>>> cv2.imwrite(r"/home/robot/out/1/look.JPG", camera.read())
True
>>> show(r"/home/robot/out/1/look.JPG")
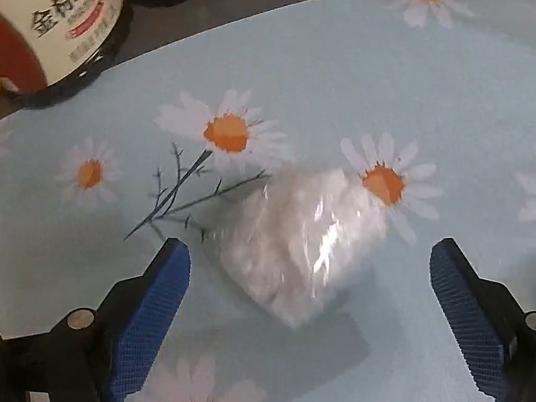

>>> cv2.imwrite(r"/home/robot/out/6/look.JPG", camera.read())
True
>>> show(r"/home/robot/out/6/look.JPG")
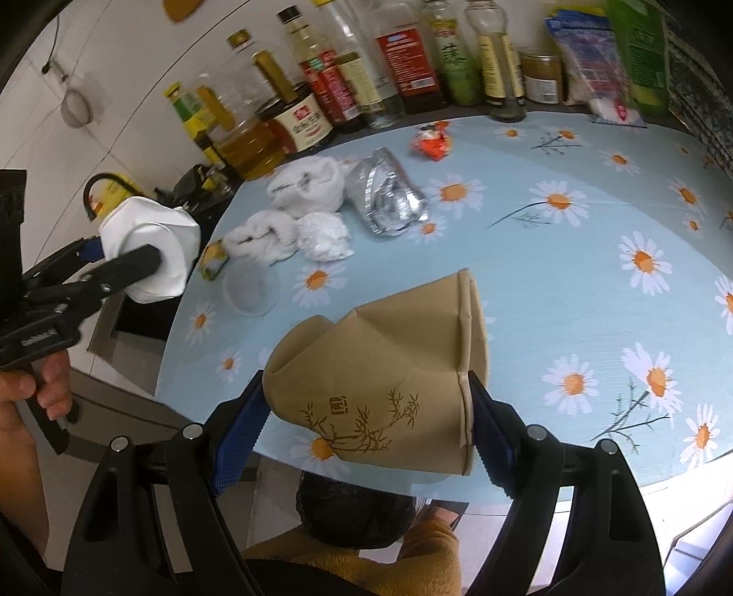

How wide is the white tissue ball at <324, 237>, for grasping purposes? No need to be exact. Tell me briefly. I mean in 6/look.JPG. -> Just about 50 mm.
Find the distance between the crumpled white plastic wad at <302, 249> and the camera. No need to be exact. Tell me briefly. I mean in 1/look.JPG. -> 114 mm from the camera.
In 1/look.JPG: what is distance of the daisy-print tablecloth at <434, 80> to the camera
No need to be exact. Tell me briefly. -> The daisy-print tablecloth at <434, 80> sits about 188 mm away.
